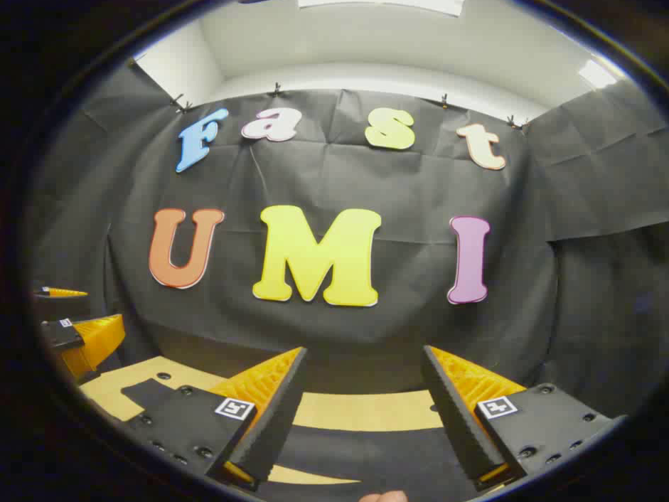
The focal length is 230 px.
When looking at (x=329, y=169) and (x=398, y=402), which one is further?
(x=329, y=169)

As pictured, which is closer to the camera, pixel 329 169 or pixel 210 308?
pixel 210 308

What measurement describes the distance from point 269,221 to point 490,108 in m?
1.315

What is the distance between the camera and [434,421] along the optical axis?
1.271 ft

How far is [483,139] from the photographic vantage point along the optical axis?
2.372ft

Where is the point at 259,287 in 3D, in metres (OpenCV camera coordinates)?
(-0.219, 0.118, 0.627)

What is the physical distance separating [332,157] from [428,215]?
390 millimetres

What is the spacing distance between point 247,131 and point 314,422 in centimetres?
106.0

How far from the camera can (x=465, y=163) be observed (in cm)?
71.4

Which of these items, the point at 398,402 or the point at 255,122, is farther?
the point at 255,122

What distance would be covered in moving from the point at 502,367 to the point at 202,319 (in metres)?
1.048

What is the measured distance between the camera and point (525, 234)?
2.086 ft

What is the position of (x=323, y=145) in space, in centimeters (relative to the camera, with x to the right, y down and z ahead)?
(-4.9, -42.2, 72.6)

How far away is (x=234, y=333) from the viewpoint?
23.68 inches

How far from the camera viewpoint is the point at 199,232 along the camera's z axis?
0.611m

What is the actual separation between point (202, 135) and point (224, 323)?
75.4 cm

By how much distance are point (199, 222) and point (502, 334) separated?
1.111m

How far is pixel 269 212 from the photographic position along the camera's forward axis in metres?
0.664

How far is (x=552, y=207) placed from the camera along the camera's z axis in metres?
0.599

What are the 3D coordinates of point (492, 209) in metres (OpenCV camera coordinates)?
(0.557, -0.177, 0.657)

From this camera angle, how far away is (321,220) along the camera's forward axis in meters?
0.665
